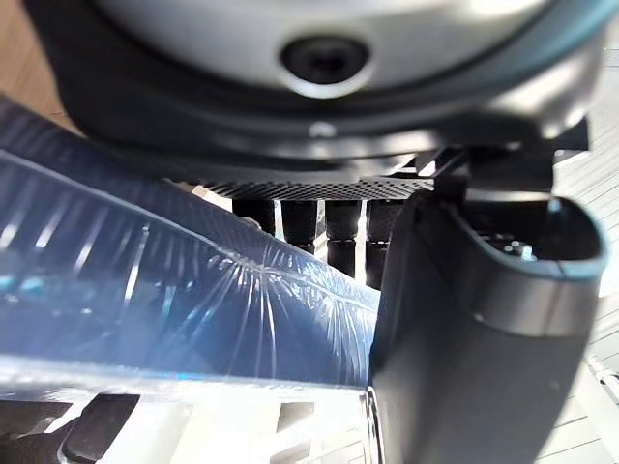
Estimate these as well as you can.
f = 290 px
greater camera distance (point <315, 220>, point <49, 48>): point <315, 220>
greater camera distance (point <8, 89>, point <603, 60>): point <8, 89>
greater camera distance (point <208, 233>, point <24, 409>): point <24, 409>
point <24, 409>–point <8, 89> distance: 74.4cm
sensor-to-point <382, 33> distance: 3.7cm
